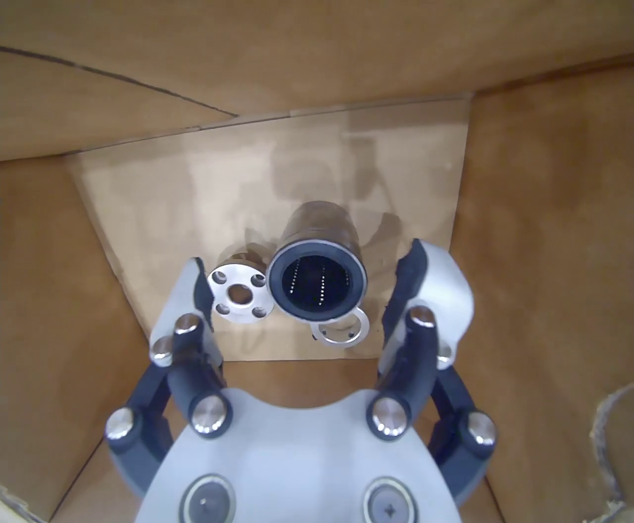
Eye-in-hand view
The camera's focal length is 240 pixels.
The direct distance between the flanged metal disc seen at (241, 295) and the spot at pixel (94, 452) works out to 0.174 m.
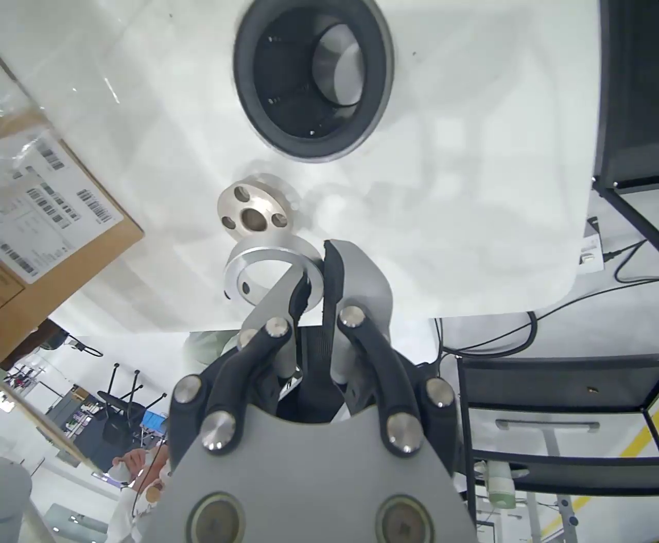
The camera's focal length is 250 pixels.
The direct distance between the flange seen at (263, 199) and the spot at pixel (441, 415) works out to 0.146 m.
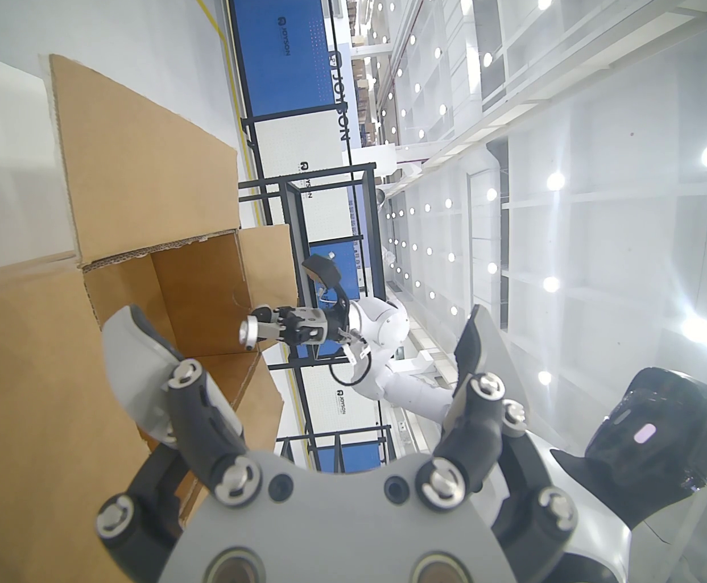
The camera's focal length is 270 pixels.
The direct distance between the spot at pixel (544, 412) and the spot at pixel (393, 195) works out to 6.040 m.
